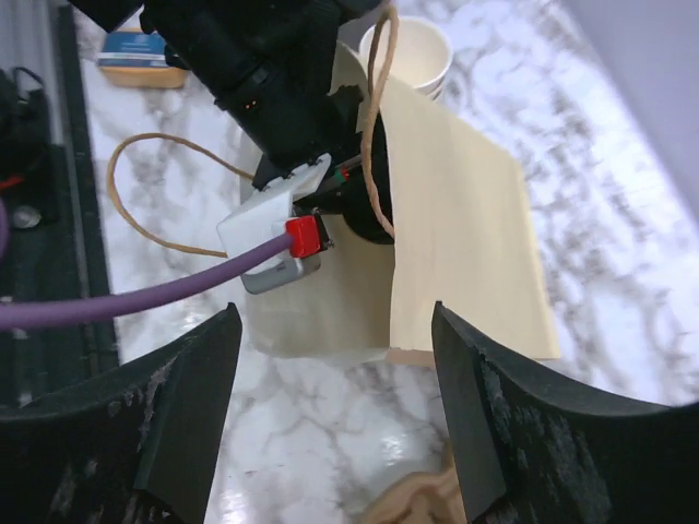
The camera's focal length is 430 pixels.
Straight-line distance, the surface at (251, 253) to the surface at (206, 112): 0.450 m.
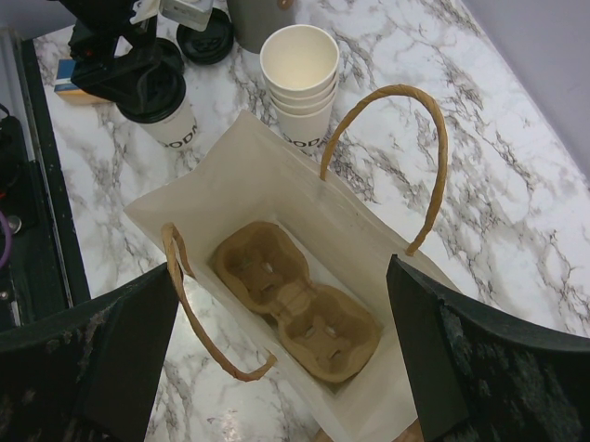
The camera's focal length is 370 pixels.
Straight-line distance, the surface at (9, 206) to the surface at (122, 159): 0.177 m.
